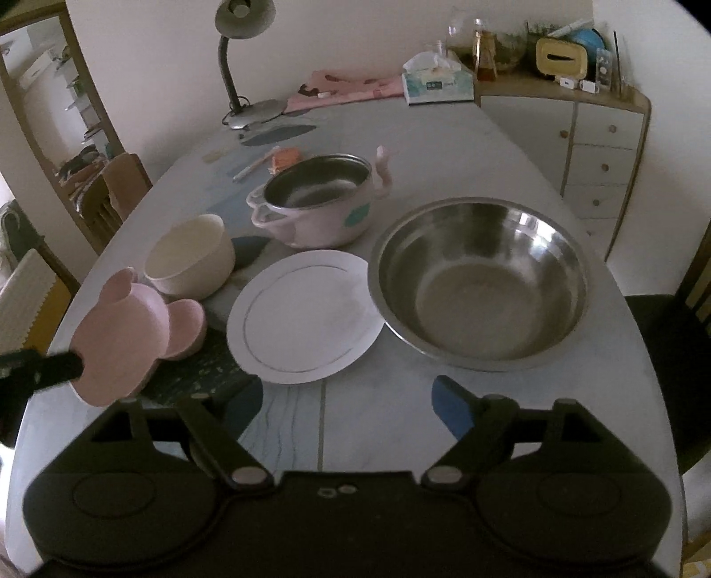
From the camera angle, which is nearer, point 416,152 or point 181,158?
point 416,152

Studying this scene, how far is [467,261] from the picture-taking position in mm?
321

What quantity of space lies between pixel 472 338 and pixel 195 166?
72.1 cm

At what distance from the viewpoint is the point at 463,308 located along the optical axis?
0.290 metres

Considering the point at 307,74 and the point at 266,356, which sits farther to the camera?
the point at 307,74

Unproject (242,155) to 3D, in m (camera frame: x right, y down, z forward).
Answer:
(-0.235, -0.322, 0.650)

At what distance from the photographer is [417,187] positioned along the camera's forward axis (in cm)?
43.1

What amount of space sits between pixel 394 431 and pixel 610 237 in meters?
1.229

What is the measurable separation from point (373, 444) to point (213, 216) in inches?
12.39

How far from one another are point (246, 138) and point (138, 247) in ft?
1.326

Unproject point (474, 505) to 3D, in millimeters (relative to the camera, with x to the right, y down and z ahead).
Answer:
(21, 35, 46)

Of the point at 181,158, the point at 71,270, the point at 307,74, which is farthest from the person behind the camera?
the point at 71,270

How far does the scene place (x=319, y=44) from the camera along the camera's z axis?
32.16 inches

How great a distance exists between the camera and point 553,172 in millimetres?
785

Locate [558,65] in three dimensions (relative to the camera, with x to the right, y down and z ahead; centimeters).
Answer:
(62.0, -70.3, 64.1)

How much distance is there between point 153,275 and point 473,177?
1.452 feet

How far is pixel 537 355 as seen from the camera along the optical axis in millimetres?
188

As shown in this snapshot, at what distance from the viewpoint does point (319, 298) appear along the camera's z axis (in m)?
0.330

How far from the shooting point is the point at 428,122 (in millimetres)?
588

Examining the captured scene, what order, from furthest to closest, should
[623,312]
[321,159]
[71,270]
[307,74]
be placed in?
[71,270] → [307,74] → [321,159] → [623,312]

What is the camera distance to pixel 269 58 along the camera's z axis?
0.849 metres

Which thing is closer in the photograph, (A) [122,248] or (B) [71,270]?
(A) [122,248]

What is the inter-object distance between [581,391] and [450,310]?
0.459 feet
